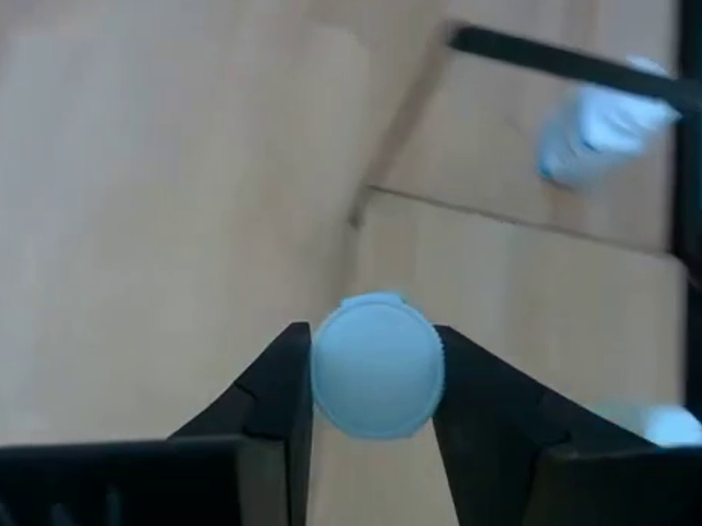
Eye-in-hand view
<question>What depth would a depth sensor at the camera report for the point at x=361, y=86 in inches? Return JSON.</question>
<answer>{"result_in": 13.9}</answer>
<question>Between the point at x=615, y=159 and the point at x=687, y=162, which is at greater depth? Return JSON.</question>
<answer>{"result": "point at x=687, y=162"}</answer>
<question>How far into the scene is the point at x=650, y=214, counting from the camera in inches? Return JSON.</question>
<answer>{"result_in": 14.6}</answer>
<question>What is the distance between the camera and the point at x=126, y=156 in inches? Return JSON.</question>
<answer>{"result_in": 12.4}</answer>
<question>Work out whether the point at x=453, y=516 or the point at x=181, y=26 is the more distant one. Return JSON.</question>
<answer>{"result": "point at x=181, y=26"}</answer>
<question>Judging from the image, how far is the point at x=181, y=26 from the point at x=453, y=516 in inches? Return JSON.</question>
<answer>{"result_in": 13.9}</answer>
